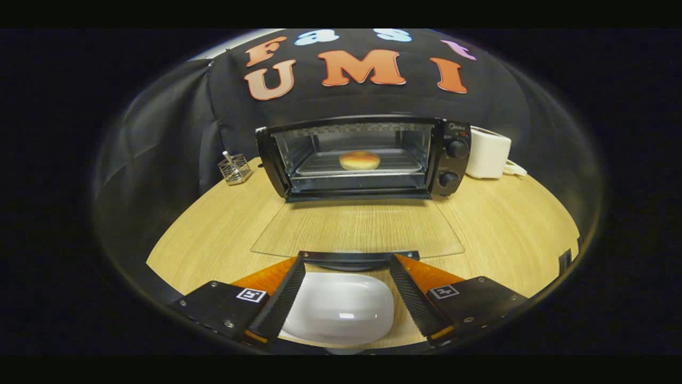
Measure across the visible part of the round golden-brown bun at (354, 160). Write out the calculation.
Actual span ~ 8.0 cm
Opposite edges: (338, 160), (380, 160)
Apparent span = 380 - 338 = 42 px
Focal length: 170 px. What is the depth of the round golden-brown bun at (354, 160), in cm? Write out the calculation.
Depth = focal length * actual span / apparent span = 170 * 8.0 / 42 = 32.4 cm
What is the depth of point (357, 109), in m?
0.67
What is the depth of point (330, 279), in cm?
20.4
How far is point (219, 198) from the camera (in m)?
0.46
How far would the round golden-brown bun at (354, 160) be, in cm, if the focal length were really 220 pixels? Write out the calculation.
Depth = focal length * actual span / apparent span = 220 * 8.0 / 42 = 41.9 cm
